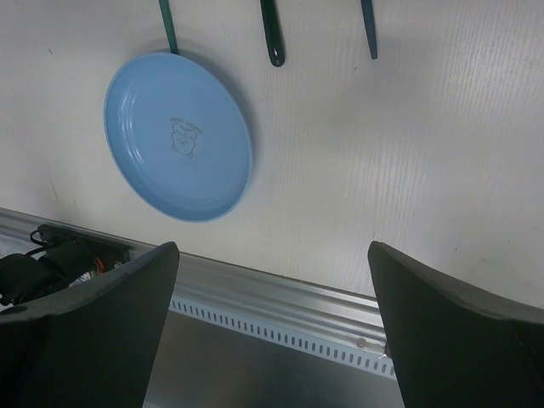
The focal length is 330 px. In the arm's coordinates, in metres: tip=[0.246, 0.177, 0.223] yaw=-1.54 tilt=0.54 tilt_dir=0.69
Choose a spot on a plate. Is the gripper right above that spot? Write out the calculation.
Plate: pixel (178, 135)
Going straight down, the gripper lands at: (346, 135)
Error right in the image ≈ -0.197 m
Error up in the image ≈ -0.016 m
Image right, in the arm's axes = (cos(yaw), sin(yaw)) = (cos(-1.54), sin(-1.54)) = (0.031, -1.000)
Image up, in the arm's axes = (-sin(yaw), cos(yaw)) = (1.000, 0.031)
Move = error right × image right + error up × image up = -0.197 × (0.031, -1.000) + (-0.016) × (1.000, 0.031) = (-0.022, 0.197) m
Target = tip + move = (0.246, 0.177) + (-0.022, 0.197) = (0.224, 0.374) m
Distance to move = √((-0.022)² + 0.197²) = 0.198 m
Lined up (within 0.02 m)? 0.198 ≥ 0.02, so no
